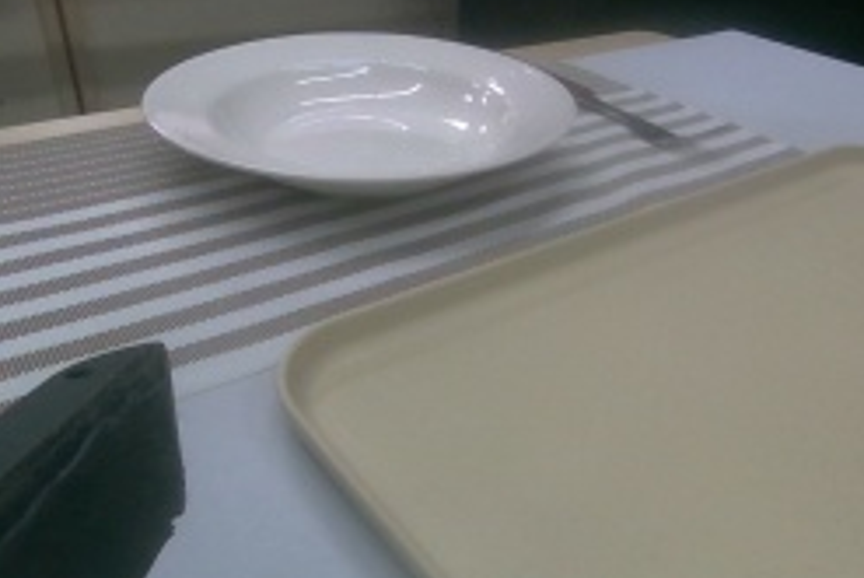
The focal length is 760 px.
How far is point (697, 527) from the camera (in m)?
0.205
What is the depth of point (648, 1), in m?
1.260
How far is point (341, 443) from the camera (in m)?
0.223
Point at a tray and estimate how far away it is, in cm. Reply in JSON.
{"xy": [599, 418], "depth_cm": 23.9}
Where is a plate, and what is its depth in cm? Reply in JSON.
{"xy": [341, 113], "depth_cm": 43.1}
